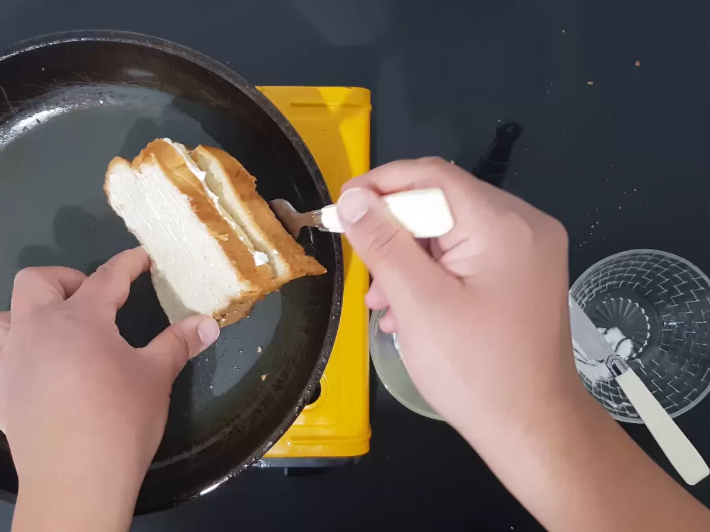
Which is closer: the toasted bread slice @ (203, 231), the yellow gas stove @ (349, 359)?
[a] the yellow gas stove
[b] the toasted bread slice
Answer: [b] the toasted bread slice
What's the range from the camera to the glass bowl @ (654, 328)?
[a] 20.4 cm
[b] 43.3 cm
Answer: [b] 43.3 cm
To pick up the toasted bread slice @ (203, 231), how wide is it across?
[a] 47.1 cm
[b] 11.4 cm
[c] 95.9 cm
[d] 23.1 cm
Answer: [b] 11.4 cm
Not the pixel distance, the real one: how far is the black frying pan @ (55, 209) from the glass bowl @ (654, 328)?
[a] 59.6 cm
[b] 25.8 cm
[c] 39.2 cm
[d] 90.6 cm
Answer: [c] 39.2 cm
